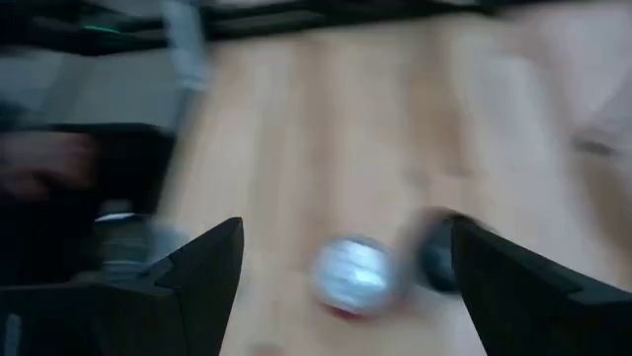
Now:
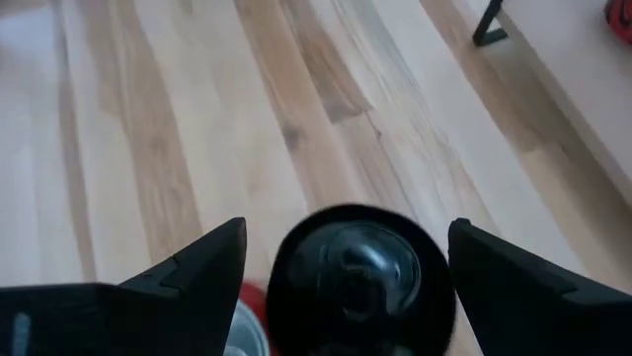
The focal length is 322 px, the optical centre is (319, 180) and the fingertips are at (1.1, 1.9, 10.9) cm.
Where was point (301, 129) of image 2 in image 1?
[423, 173]
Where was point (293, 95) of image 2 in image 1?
[425, 150]
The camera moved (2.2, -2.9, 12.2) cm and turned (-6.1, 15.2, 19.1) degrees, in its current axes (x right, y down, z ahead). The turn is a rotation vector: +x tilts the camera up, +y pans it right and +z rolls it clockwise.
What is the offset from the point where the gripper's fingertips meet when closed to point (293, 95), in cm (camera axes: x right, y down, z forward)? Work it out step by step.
Same point in image 1: (425, 150)
Lens distortion: small
With the camera's turn undone = (425, 150) rotated by (6.1, -15.2, -19.1) degrees = (318, 99)
Disparity in x = 318 - 293 = 25 px
Pixels from centre = 318 - 319 = -1 px
Depth = (focal length * move right - pixels from centre * move ahead) / disparity = (322 * 2.2 - (-1) * 12.2) / 25 = (708.4 - (-12.2)) / 25 = 720.6 / 25 = 28.8 cm
Right of the camera = (x - centre x) * depth / focal length = (293 - 319) * 28.8 / 322 = -2.3 cm
Down from the camera = (y - centre y) * depth / focal length = (95 - 180) * 28.8 / 322 = -7.6 cm
Offset = (right, down, depth) - fingertips = (-2.3, -7.6, 28.8) - (1.1, 1.9, 10.9) = (-3.4, -9.5, 17.9) cm
Between the fingers? no
